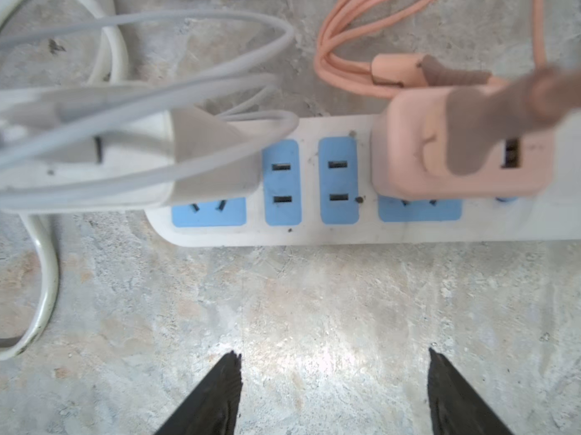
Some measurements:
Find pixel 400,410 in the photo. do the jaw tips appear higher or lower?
higher
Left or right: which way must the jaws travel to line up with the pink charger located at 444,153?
right
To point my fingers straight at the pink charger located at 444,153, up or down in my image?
up
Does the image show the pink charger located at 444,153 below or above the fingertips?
above
